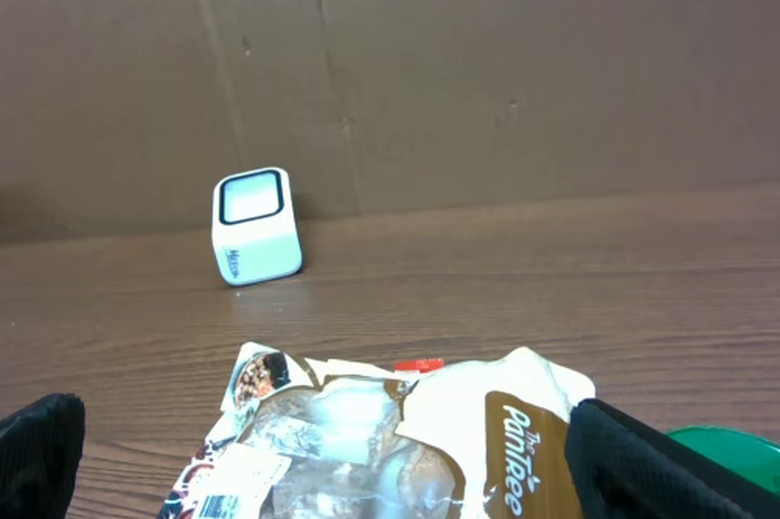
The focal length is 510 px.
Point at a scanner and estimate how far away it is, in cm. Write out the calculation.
Location: (255, 226)
Edges: (212, 234), (296, 219)
Size in pixels = √((296 - 212)² + (234 - 219)²) = 85 px
Real size ≈ 9.0 cm
Distance from the camera = focal length × real size / size in pixels = 510 × 9.0 / 85 = 54.0 cm
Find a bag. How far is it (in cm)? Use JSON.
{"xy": [396, 442], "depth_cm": 25.7}
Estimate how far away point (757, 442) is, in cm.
18.1
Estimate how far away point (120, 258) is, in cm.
68.8
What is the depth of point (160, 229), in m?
0.761
